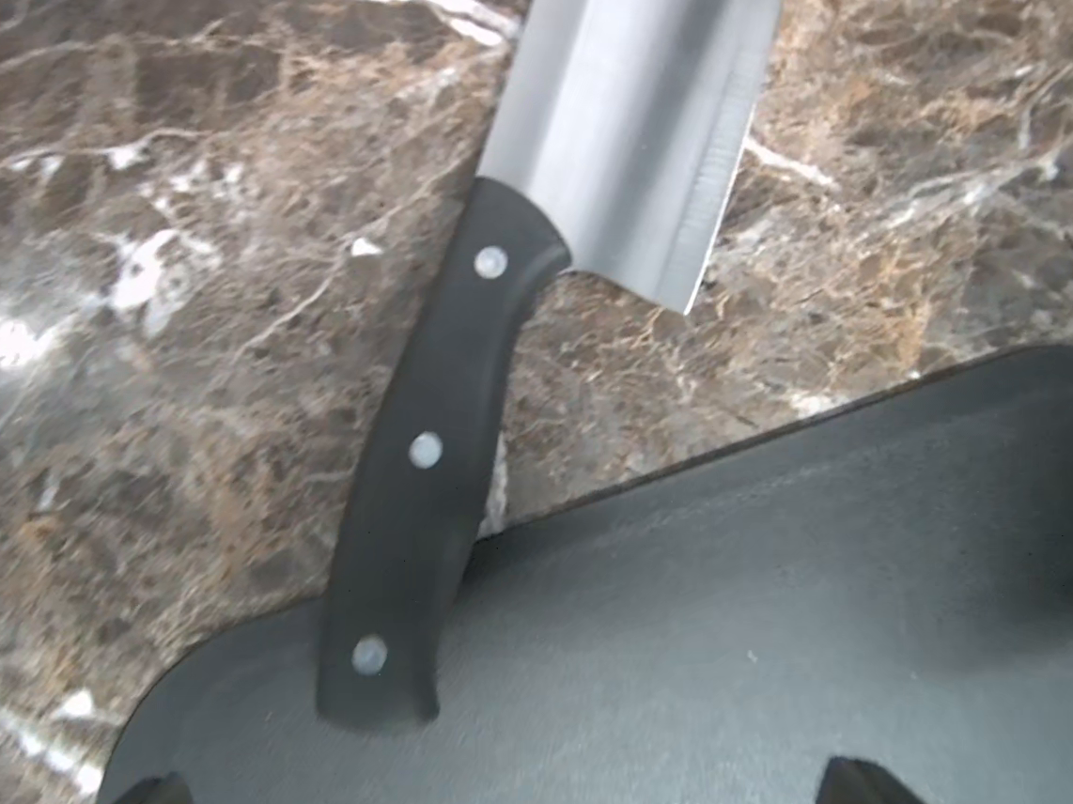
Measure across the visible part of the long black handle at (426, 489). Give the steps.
Real span ~ 13.8 cm
Edge pixels: (356, 729), (514, 191)
Span in pixels = sqrt((514 - 356)**2 + (729 - 191)**2) = 561 px
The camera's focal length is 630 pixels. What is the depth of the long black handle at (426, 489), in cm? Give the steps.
Depth = focal length * real span / span in pixels = 630 * 13.8 / 561 = 15.5 cm
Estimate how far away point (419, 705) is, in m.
0.167
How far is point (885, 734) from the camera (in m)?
0.162
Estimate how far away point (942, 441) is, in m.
0.165
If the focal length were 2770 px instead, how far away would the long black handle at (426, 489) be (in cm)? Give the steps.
Depth = focal length * real span / span in pixels = 2770 * 13.8 / 561 = 68.1 cm
